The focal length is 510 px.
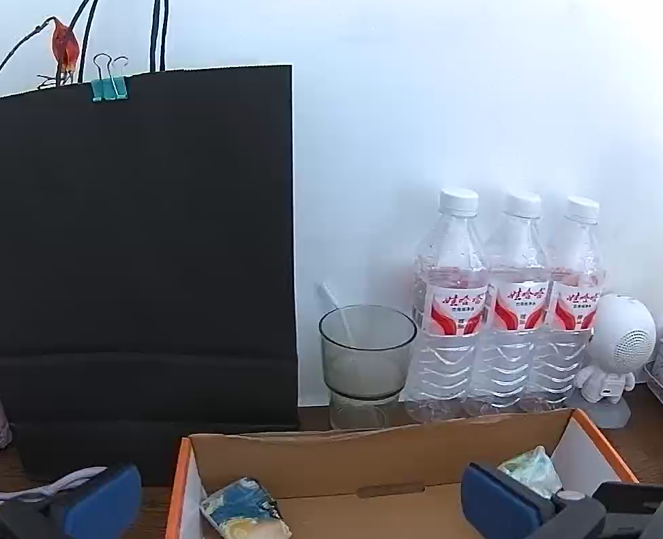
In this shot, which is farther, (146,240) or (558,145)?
(558,145)

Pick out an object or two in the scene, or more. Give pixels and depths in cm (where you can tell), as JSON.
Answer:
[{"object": "open cardboard box", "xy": [373, 451], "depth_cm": 37.8}, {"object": "glass", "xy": [366, 355]}, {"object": "black paper bag", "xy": [127, 267], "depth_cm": 33.3}, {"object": "crumpled green plastic bag", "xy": [533, 471], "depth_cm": 33.8}]

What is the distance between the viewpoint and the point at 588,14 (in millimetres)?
395

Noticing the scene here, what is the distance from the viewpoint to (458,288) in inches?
16.67

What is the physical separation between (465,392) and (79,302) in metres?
0.356

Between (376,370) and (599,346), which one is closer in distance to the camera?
(376,370)

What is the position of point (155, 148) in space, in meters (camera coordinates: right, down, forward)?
(-0.111, -0.080, 0.309)

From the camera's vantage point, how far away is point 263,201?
0.319 metres

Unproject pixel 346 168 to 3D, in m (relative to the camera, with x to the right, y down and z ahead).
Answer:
(0.014, -0.088, 0.435)

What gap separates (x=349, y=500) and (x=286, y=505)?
0.052 meters

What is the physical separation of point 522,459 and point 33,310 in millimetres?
395

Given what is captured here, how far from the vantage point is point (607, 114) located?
433 millimetres

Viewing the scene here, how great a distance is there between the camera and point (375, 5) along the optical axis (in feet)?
1.258

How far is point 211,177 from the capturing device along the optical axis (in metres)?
0.315

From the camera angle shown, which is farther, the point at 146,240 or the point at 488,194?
the point at 488,194

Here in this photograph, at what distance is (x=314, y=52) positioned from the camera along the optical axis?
39.4 cm

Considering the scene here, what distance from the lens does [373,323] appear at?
0.476 meters

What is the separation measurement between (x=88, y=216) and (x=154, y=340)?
0.335 ft
